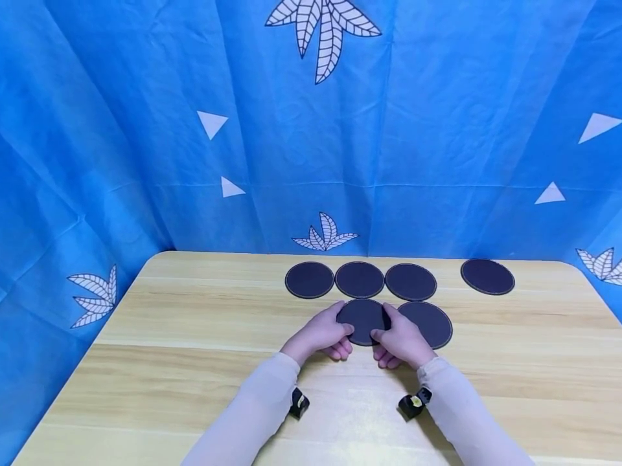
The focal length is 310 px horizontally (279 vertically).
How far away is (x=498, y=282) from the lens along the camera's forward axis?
653mm

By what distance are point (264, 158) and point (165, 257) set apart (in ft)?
1.336

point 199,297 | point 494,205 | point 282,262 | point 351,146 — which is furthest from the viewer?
point 282,262

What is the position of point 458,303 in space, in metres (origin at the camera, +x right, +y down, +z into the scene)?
(0.303, 0.161, 0.618)

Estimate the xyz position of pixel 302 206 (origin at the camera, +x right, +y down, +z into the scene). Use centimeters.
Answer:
(-1.8, -6.1, 64.5)

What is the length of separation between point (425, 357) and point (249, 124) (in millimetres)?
496

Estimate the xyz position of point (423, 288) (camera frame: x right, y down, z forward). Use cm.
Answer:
(24.3, 13.3, 65.1)

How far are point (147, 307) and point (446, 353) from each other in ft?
1.985

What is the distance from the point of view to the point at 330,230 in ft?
2.281

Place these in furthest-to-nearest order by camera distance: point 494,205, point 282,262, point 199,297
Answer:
point 282,262 > point 199,297 > point 494,205

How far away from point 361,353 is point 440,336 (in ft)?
0.511

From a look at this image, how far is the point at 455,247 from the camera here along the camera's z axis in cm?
70.3

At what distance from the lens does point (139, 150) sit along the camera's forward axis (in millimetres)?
581

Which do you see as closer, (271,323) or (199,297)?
(271,323)

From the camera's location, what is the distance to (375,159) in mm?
553

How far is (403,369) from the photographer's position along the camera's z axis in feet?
1.725

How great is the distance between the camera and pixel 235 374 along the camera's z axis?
1.736 feet

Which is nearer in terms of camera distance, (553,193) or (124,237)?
(553,193)

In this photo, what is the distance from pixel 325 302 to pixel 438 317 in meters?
0.226

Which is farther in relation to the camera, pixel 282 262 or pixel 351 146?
pixel 282 262

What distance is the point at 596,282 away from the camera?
2.141 feet

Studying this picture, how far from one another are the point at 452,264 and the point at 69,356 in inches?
31.47

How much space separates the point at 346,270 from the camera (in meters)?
0.705
